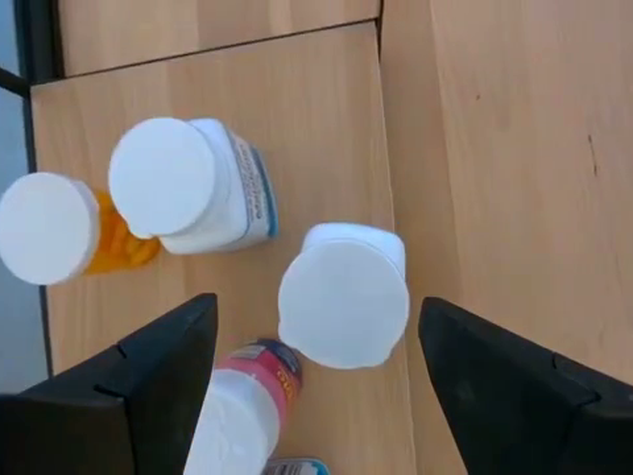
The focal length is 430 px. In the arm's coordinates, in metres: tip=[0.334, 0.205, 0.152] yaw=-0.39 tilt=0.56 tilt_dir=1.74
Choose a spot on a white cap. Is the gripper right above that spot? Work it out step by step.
White cap: pixel (48, 227)
Where the gripper would land: (337, 312)
Error right in the image ≈ -0.117 m
Error up in the image ≈ 0.032 m
Image right, in the arm's axes = (cos(yaw), sin(yaw)) = (cos(-0.39), sin(-0.39)) = (0.925, -0.380)
Image up, in the arm's axes = (-sin(yaw), cos(yaw)) = (0.380, 0.925)
Move = error right × image right + error up × image up = -0.117 × (0.925, -0.380) + 0.032 × (0.380, 0.925) = (-0.096, 0.074) m
Goal = tip + move = (0.334, 0.205) + (-0.096, 0.074) = (0.238, 0.279) m
Length of the move = √((-0.096)² + 0.074²) = 0.121 m
Lined up (within 0.02 m)? 0.121 ≥ 0.02, so no
